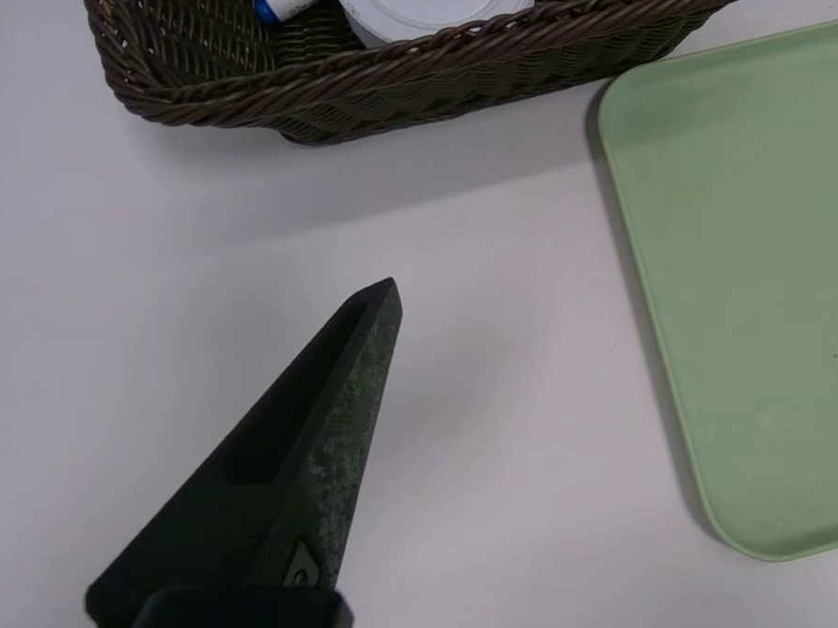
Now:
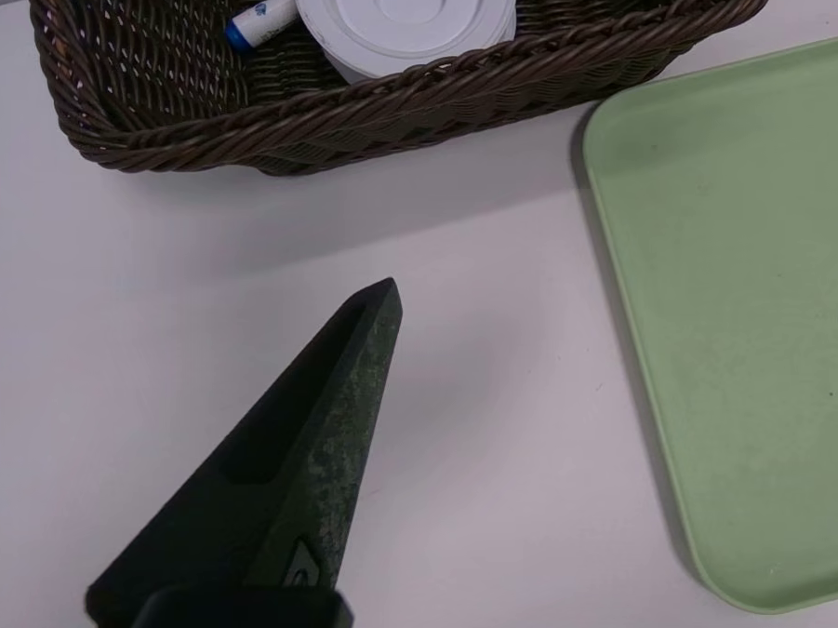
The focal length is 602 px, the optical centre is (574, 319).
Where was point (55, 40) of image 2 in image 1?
[102, 1]
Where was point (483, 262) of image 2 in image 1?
[500, 229]
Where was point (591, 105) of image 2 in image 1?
[604, 82]
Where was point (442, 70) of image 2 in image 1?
[472, 33]
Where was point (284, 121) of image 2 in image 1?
[321, 79]
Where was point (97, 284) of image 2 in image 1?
[124, 248]
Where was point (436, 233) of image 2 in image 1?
[456, 202]
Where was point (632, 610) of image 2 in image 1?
[645, 561]
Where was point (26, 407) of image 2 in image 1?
[54, 366]
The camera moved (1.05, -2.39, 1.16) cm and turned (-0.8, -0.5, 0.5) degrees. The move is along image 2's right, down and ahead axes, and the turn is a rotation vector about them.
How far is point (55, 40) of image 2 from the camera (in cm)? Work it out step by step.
Match in image 1: (102, 1)
Lens distortion: small
Without the rotation = (102, 1) rotated by (0.8, 0.5, -0.5) degrees = (104, -3)
Disparity in x = 104 − 55 = 49 px
Pixels from centre = 104 − 574 = -470 px
Depth = (focal length × move right − pixels from centre × move ahead) ÷ disparity = (602 × 1.05 − (-470) × 1.16) ÷ 49 = (632.1 − (-545.2)) ÷ 49 = 1177.3 ÷ 49 = 24.0 cm
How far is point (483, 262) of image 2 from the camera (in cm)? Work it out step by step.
Match in image 1: (500, 229)
Lens distortion: small
Without the rotation = (500, 229) rotated by (0.8, 0.5, -0.5) degrees = (504, 221)
Disparity in y = 221 − 262 = -41 px
Pixels from centre = 221 − 319 = -98 px
Depth = (focal length × move down − pixels from centre × move ahead) ÷ disparity = (602 × (-2.39) − (-98) × 1.16) ÷ (-41) = (-1438.78 − (-113.68)) ÷ (-41) = -1325.1 ÷ (-41) = 32.3 cm
